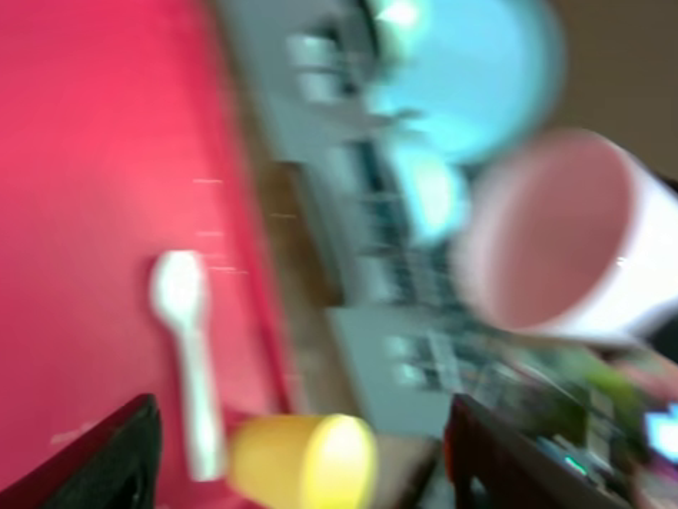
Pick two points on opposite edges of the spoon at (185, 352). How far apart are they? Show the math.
True size ≈ 15.5 cm
Edges: (174, 250), (199, 481)
Size in pixels = sqrt((199 - 174)^2 + (481 - 250)^2) = 232 px
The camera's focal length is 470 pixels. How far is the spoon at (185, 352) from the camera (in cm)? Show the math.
Depth = focal length * true size / size in pixels = 470 * 15.5 / 232 = 31.4 cm
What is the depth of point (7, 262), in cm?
23.5
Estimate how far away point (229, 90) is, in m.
0.380
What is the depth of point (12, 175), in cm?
24.0
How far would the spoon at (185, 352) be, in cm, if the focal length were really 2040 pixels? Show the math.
Depth = focal length * true size / size in pixels = 2040 * 15.5 / 232 = 136.3 cm
